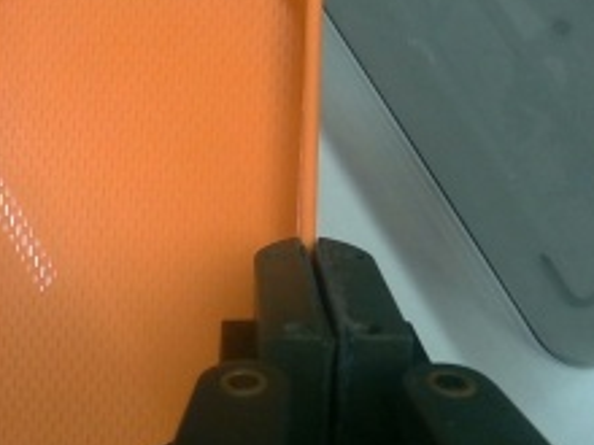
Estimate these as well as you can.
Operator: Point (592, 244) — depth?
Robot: Around 21.6 centimeters
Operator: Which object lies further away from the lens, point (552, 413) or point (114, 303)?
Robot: Point (552, 413)
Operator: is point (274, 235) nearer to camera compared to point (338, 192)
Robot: Yes
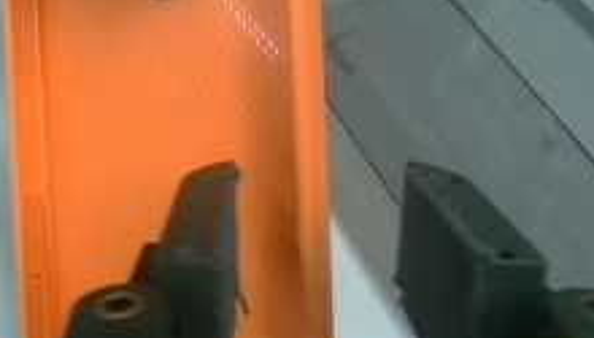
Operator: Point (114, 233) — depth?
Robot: Around 14.2 centimeters
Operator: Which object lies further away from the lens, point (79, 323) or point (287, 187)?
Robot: Point (287, 187)
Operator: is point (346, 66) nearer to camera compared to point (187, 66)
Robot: No
